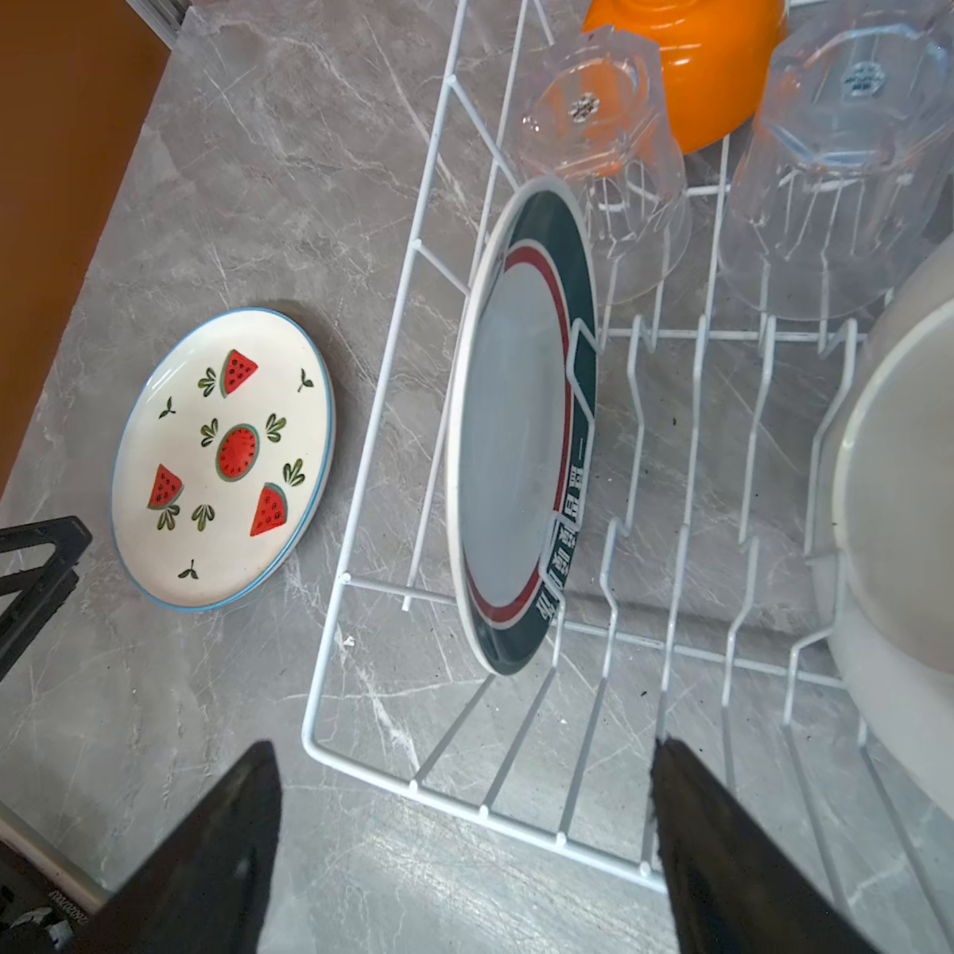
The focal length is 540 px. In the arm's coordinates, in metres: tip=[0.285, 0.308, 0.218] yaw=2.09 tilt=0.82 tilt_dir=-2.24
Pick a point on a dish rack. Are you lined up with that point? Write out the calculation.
Dish rack: pixel (597, 630)
Spot straight below the gripper: (608, 672)
Gap right in the image ≈ -0.002 m
Gap up in the image ≈ 0.020 m
Image right, in the arm's axes = (cos(yaw), sin(yaw)) = (cos(2.09), sin(2.09)) = (-0.496, 0.868)
Image up, in the arm's axes = (-sin(yaw), cos(yaw)) = (-0.868, -0.496)
Move = gap right × image right + gap up × image up = -0.002 × (-0.496, 0.868) + 0.020 × (-0.868, -0.496) = (-0.016, -0.012) m
Goal = tip + move = (0.285, 0.308) + (-0.016, -0.012) = (0.269, 0.296) m
Length of the move = √((-0.016)² + (-0.012)²) = 0.02000 m
Lined up (within 0.02 m)? 0.02000 ≥ 0.02, so no
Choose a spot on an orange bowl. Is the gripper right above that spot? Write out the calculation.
Orange bowl: pixel (719, 37)
Spot straight below the gripper: (608, 672)
Gap right in the image ≈ 0.084 m
Gap up in the image ≈ 0.279 m
Image right, in the arm's axes = (cos(yaw), sin(yaw)) = (cos(2.09), sin(2.09)) = (-0.496, 0.868)
Image up, in the arm's axes = (-sin(yaw), cos(yaw)) = (-0.868, -0.496)
Move = gap right × image right + gap up × image up = 0.084 × (-0.496, 0.868) + 0.279 × (-0.868, -0.496) = (-0.284, -0.065) m
Goal = tip + move = (0.285, 0.308) + (-0.284, -0.065) = (0.001, 0.243) m
Length of the move = √((-0.284)² + (-0.065)²) = 0.291 m
Lined up (within 0.02 m)? 0.291 ≥ 0.02, so no
